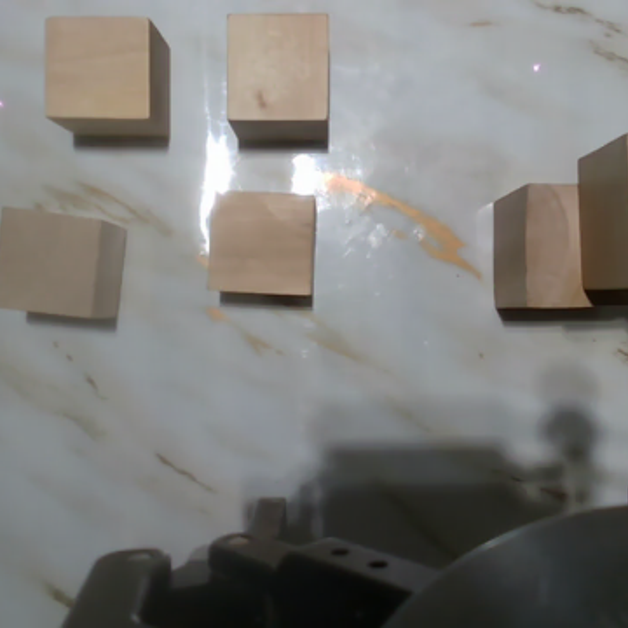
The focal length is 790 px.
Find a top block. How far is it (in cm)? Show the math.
Location: (278, 46)
Endpoints: (227, 78), (328, 78)
Apparent size = 328 - 227 = 101 px
Physical size ≈ 4.8 cm
Depth = focal length × physical size / apparent size = 790 × 4.8 / 101 = 37.5 cm
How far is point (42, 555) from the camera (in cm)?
43.0
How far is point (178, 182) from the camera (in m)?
0.43
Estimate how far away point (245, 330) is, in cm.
42.7
